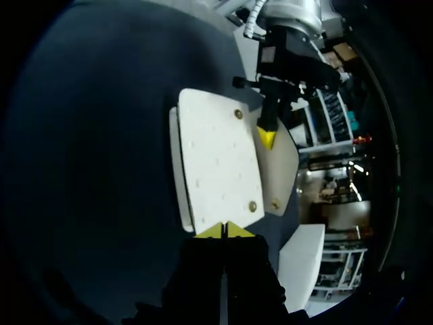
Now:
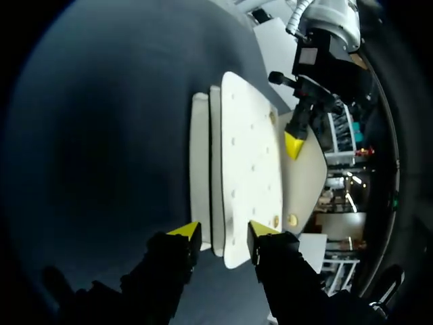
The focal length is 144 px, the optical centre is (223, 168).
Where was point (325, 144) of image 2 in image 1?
[323, 136]
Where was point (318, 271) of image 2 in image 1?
[314, 260]
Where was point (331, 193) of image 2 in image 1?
[335, 184]
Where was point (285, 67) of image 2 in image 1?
hidden
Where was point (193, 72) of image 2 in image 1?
[171, 88]
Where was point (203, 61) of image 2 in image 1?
[180, 76]
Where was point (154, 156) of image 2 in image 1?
[144, 158]
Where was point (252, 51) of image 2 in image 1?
[231, 55]
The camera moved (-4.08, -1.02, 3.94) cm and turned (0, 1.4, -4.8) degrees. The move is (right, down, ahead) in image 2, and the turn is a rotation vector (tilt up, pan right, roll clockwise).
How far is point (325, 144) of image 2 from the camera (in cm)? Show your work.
Match in image 1: (323, 136)
Lens distortion: too large to triangulate
Estimated depth ≈ 207.1 cm
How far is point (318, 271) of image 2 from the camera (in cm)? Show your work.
Match in image 1: (314, 260)
Lens distortion: too large to triangulate
Estimated depth ≈ 29.0 cm
